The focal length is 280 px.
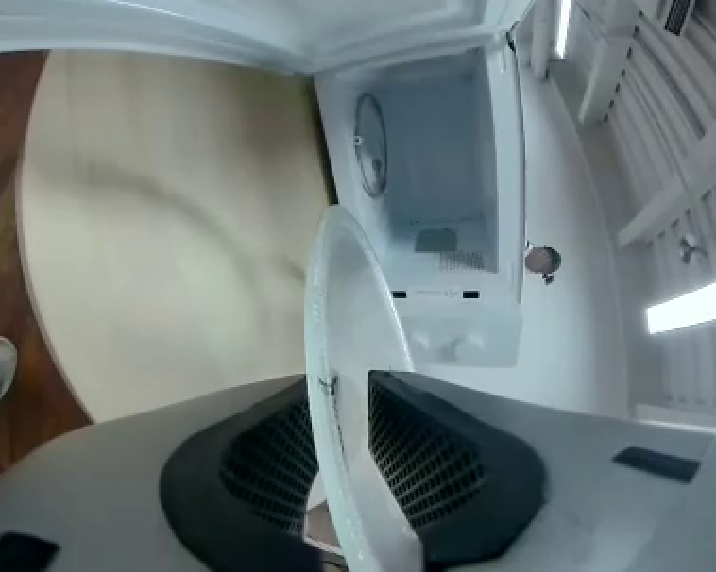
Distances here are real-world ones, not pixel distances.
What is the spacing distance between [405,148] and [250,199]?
0.397 m

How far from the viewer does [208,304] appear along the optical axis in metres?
0.204

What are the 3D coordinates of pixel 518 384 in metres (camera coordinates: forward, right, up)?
(2.590, 1.547, -0.996)

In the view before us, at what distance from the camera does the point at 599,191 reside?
255.1cm

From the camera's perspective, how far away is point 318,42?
20.2 centimetres

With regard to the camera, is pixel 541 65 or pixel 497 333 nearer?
pixel 497 333

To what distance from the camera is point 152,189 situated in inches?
5.89

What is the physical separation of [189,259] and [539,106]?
174.32 inches

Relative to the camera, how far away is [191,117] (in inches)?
6.60

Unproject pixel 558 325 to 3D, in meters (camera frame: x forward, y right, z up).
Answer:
(2.545, 1.968, -0.452)

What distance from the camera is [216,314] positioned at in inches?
8.35

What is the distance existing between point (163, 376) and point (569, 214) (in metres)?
3.595

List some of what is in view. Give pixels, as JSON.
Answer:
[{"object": "plate", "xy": [354, 397]}]

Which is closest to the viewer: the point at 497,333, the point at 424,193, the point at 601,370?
the point at 497,333

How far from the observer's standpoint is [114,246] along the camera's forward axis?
132 millimetres

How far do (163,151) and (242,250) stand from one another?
10.5cm

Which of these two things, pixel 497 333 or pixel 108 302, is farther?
pixel 497 333

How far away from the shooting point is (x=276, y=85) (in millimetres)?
256
